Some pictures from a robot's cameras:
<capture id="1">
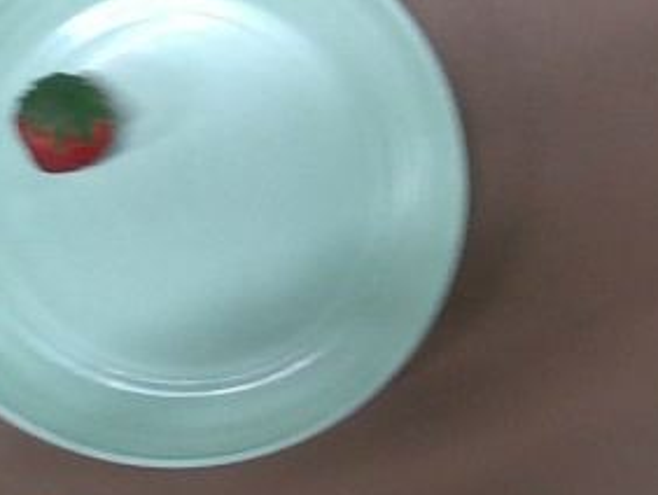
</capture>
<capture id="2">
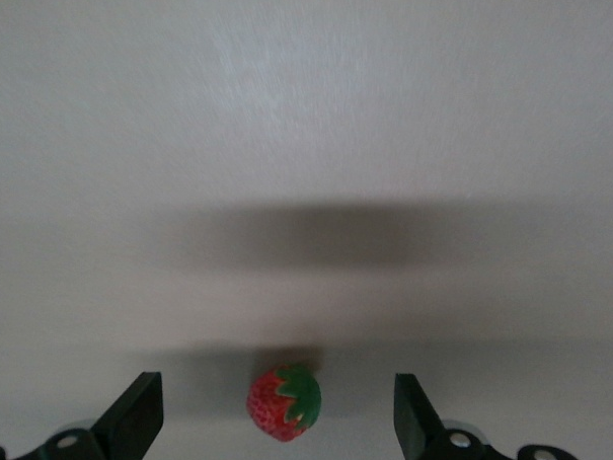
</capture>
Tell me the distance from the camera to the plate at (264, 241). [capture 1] around 32.7 cm
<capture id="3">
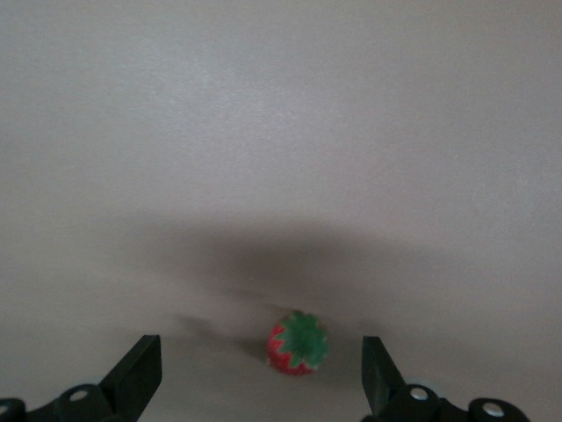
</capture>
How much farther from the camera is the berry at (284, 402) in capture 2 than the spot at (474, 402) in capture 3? 6.3 cm
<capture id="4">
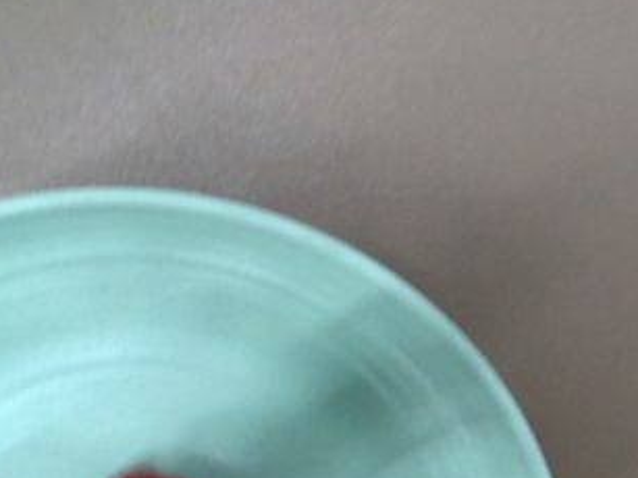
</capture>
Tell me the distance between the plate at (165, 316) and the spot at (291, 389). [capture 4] around 3.3 cm
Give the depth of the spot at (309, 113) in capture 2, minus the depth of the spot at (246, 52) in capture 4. -2.7 cm
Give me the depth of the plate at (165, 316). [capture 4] around 17.8 cm
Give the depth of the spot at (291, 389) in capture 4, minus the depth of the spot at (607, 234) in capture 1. -15.1 cm
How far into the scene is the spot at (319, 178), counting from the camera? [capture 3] around 18.4 cm
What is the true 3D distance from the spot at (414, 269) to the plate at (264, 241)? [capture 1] around 5.4 cm
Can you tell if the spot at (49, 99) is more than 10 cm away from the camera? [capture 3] yes
